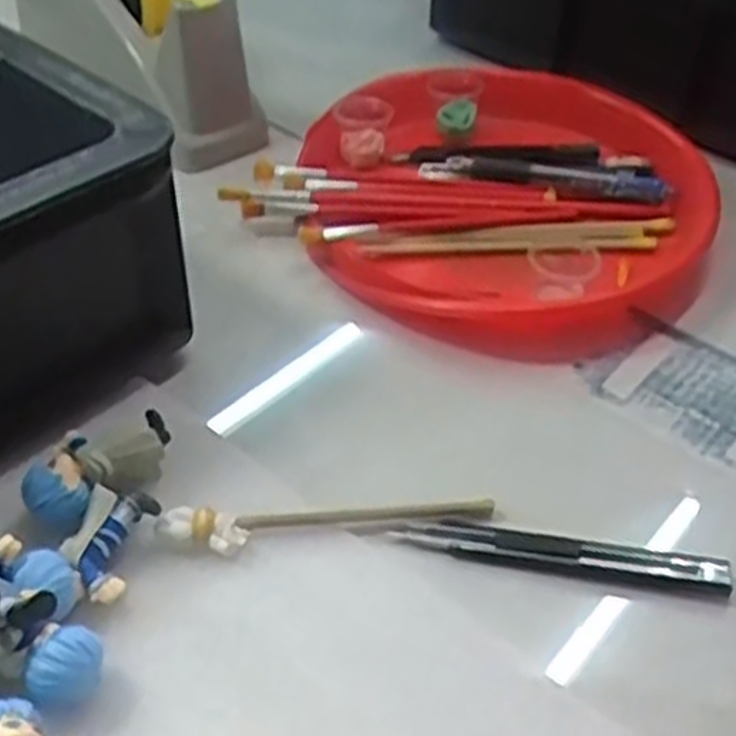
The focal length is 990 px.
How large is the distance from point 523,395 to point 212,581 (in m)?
0.181

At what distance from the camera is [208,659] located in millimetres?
377

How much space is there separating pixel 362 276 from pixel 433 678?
23.0 centimetres

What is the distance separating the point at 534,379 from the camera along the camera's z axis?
0.501 metres

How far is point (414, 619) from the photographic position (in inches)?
15.39

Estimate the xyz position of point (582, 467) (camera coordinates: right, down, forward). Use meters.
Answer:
(0.104, 0.048, 0.475)

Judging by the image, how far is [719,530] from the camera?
1.424ft

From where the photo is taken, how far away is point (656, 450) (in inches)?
18.41

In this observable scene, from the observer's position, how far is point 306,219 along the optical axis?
0.575 meters

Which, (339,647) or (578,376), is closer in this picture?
(339,647)

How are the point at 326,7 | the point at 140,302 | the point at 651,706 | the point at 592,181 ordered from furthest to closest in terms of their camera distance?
the point at 326,7 → the point at 592,181 → the point at 140,302 → the point at 651,706

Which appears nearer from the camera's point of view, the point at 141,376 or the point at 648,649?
the point at 648,649

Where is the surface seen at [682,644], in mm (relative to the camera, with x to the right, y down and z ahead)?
(125, 109, 388)

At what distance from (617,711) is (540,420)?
15.4 centimetres

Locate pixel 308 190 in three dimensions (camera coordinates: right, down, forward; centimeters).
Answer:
(-3.5, -10.5, 58.2)

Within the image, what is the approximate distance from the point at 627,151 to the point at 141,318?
332 millimetres

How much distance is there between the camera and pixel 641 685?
37.4cm

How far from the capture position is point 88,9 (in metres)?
0.648

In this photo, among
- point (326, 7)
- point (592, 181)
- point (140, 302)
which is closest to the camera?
point (140, 302)

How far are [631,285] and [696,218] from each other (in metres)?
0.076

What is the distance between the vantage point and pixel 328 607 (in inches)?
15.44

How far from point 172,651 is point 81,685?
0.132 ft

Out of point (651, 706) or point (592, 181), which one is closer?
point (651, 706)
